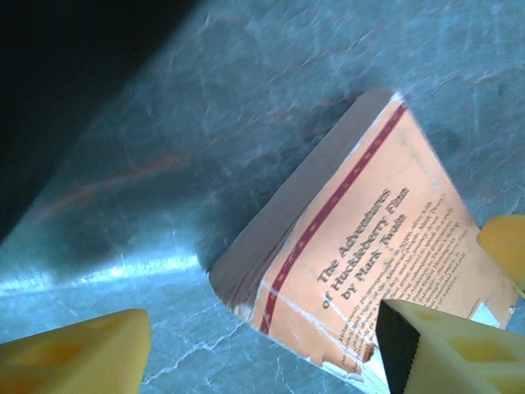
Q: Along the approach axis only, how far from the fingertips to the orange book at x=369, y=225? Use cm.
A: around 4.4 centimeters
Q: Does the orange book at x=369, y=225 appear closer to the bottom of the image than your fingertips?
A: no
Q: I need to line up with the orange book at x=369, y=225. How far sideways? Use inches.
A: 1.7 inches right
